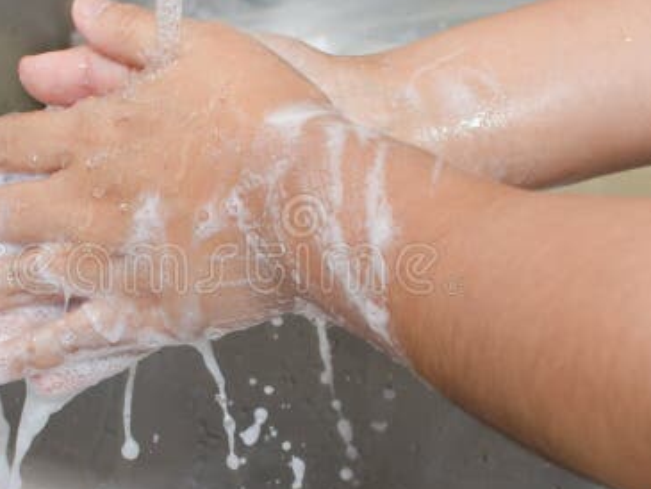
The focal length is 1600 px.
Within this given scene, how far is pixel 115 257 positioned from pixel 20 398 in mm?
280

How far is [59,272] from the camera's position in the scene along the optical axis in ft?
2.45

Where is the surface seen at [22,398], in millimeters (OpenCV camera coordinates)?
(-186, 95, 973)

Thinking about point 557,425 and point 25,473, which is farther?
point 25,473

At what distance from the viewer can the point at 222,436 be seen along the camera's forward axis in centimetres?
99

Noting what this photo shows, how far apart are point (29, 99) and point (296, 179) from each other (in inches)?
18.9

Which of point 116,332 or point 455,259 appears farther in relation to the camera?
point 116,332

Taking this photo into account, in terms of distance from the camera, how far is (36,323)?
773 millimetres

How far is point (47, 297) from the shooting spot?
77 cm

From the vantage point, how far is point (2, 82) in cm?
110

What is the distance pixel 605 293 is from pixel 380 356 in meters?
0.43

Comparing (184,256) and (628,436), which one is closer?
(628,436)

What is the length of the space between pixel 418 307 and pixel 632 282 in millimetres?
106

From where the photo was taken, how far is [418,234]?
2.04ft

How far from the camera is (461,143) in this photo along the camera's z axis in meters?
0.81

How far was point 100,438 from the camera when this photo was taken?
992 millimetres

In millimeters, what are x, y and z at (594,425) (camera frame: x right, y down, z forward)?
(88, 59, 533)

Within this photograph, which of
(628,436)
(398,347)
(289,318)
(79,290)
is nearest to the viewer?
(628,436)

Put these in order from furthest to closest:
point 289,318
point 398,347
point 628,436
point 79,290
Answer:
1. point 289,318
2. point 79,290
3. point 398,347
4. point 628,436

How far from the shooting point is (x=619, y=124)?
0.80 m

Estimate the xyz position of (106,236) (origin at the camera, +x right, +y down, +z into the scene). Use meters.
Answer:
(-0.10, 0.00, 0.73)

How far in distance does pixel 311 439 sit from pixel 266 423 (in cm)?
3

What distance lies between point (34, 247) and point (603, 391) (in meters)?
0.34
